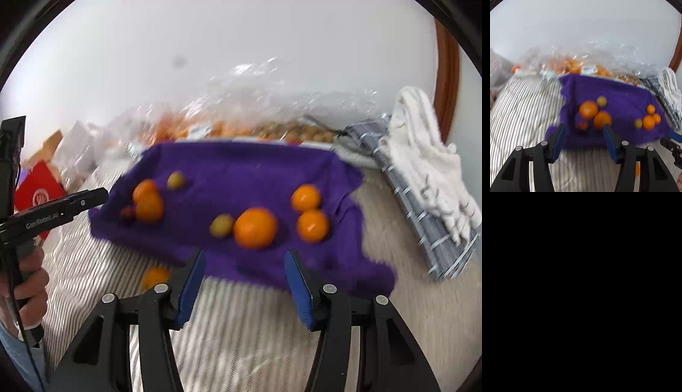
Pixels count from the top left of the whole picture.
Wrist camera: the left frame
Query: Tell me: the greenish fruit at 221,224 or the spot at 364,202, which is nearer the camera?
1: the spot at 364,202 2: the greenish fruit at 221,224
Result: 2: the greenish fruit at 221,224
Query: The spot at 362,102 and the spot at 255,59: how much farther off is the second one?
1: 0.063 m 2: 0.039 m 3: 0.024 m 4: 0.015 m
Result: 1: 0.063 m
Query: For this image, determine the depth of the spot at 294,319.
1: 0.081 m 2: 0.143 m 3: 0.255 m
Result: 2: 0.143 m
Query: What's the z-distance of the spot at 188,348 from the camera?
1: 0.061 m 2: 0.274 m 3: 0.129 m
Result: 3: 0.129 m
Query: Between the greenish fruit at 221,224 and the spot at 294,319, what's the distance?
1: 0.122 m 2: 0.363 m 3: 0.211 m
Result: 1: 0.122 m
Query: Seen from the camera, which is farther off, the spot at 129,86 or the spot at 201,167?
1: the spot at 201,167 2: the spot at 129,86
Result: 2: the spot at 129,86
